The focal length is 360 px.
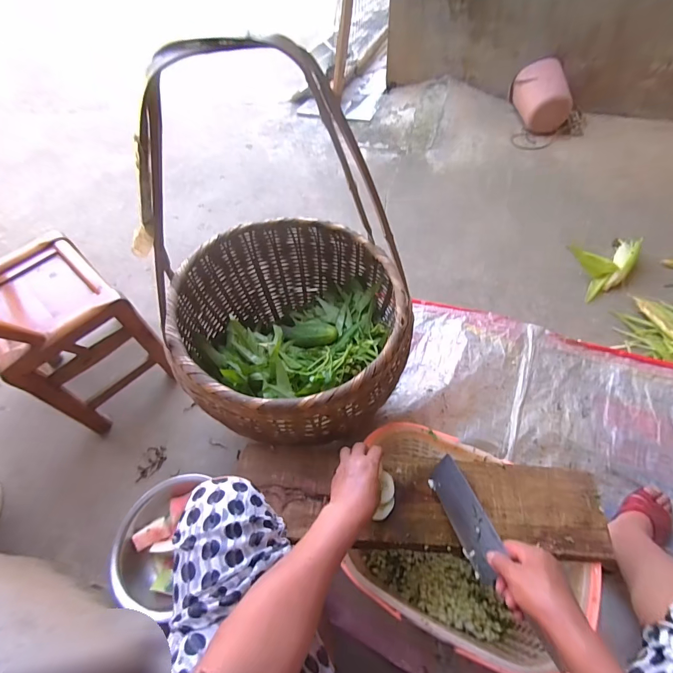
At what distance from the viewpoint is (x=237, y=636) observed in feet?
1.073

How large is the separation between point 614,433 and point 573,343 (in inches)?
10.77

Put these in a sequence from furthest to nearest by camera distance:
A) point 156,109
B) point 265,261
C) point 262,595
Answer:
point 265,261
point 156,109
point 262,595

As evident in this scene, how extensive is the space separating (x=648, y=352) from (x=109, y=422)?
1.536 meters

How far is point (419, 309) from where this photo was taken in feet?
3.816

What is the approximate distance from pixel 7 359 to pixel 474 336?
114.9 centimetres

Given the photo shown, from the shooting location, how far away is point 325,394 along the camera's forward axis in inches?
22.57

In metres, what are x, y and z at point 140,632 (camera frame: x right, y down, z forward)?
(-0.338, 0.510, 0.617)

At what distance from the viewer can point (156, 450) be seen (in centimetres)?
94.2

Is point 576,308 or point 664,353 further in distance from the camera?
point 576,308

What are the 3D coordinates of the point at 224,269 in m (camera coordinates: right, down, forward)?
(-0.290, -0.174, 0.927)

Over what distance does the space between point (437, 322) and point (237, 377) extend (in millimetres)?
658

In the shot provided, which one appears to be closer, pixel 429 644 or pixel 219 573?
pixel 219 573

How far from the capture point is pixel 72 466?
3.156 feet

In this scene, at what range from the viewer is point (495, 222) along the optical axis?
4.532ft

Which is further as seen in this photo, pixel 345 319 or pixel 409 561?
pixel 345 319

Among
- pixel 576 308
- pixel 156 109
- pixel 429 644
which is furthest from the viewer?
pixel 576 308

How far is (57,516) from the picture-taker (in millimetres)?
892

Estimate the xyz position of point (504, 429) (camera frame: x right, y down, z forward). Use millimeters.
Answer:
(429, 237, 916)

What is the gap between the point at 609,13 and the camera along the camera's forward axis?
1.582 metres

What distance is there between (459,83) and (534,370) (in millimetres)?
1694

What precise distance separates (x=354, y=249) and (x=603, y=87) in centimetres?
181.6

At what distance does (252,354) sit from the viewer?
2.756 feet
